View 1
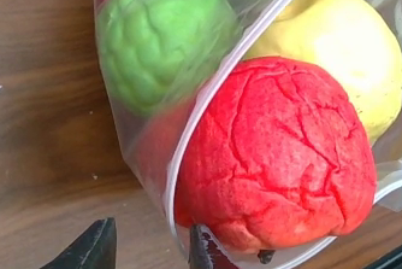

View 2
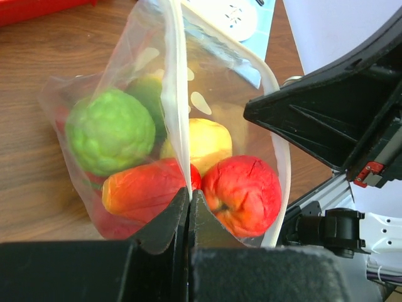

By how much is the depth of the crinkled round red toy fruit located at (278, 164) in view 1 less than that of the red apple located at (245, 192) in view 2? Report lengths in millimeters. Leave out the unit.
37
